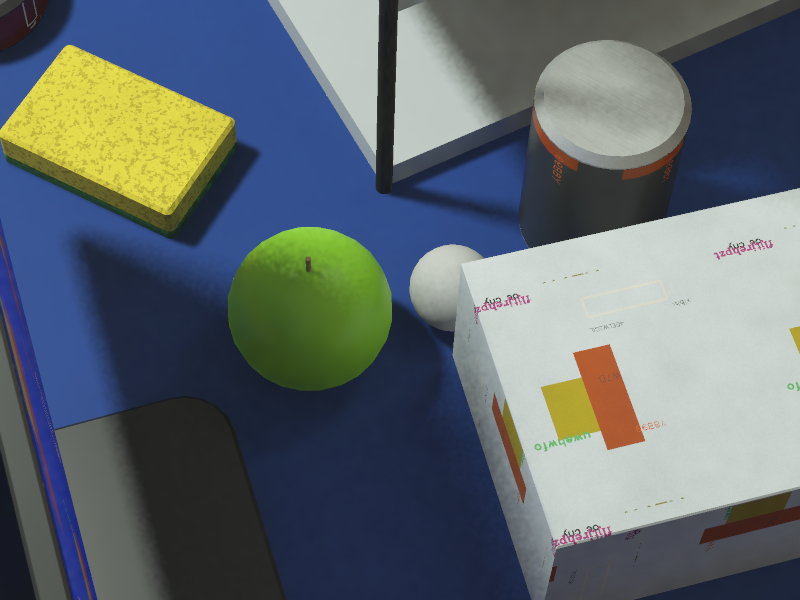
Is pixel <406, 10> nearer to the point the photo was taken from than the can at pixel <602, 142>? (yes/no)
No

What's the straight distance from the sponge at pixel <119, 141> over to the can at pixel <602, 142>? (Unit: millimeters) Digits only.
256

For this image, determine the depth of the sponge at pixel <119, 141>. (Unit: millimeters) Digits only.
1000

